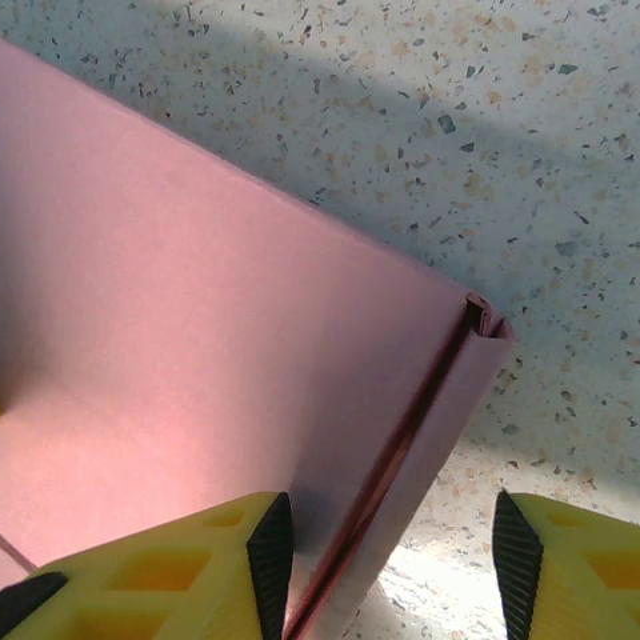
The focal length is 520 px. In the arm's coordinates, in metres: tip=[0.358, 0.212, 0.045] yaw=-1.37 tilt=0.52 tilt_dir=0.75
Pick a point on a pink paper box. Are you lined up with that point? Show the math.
Pink paper box: at (195, 343)
Going straight down, the gripper lands at: (393, 519)
Error right in the picture ≈ -0.038 m
Error up in the picture ≈ 0.031 m
Picture right, in the arm's axes = (cos(yaw), sin(yaw)) = (cos(-1.37), sin(-1.37)) = (0.199, -0.980)
Picture up, in the arm's axes = (-sin(yaw), cos(yaw)) = (0.980, 0.199)
Move = error right × picture right + error up × picture up = -0.038 × (0.199, -0.980) + 0.031 × (0.980, 0.199) = (0.023, 0.043) m
New position = tip + move = (0.358, 0.212) + (0.023, 0.043) = (0.381, 0.255) m
Distance to move = √(0.023² + 0.043²) = 0.049 m
Lined up (within 0.02 m)? 0.049 ≥ 0.02, so no
